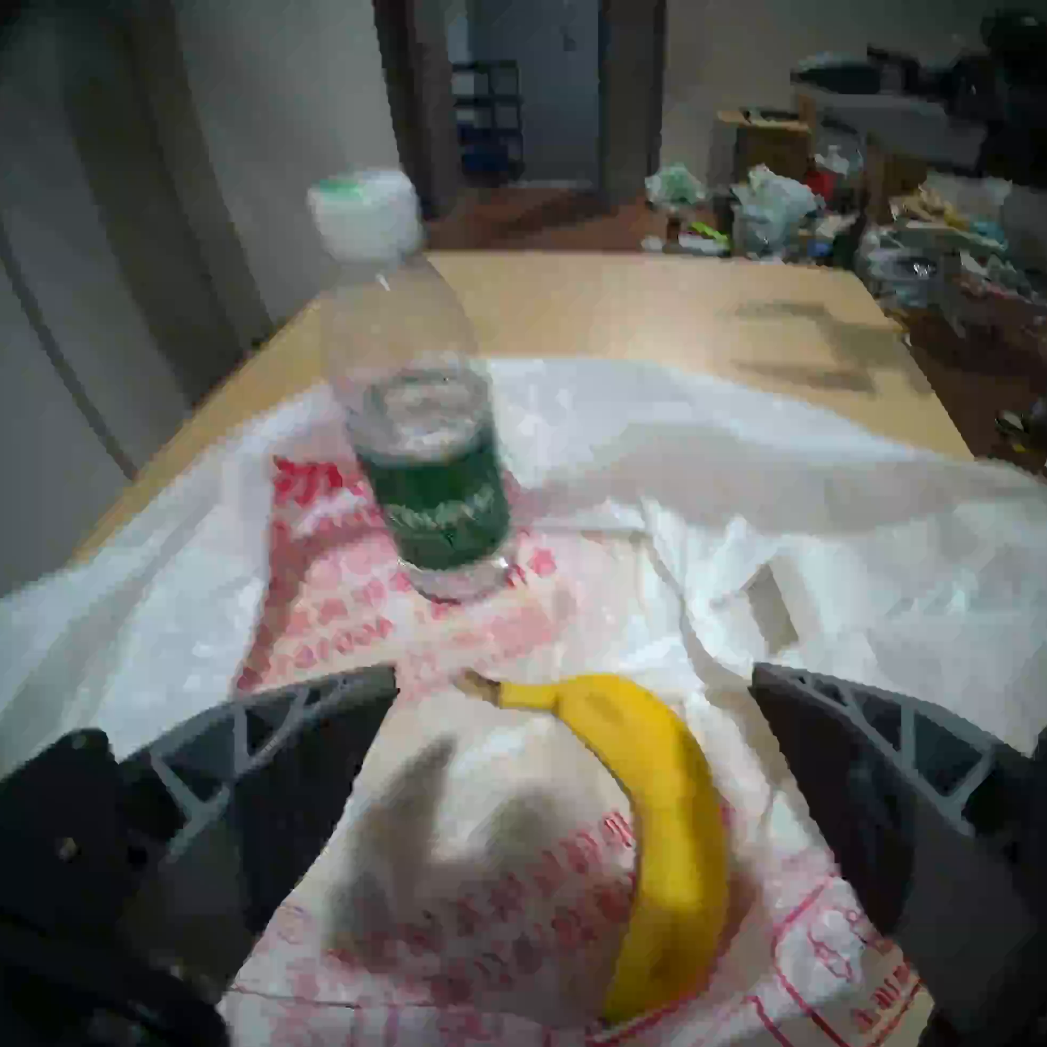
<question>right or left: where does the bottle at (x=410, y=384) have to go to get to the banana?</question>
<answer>Right.</answer>
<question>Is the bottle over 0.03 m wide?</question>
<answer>Yes.</answer>
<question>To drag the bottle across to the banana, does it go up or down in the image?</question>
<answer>Down.</answer>
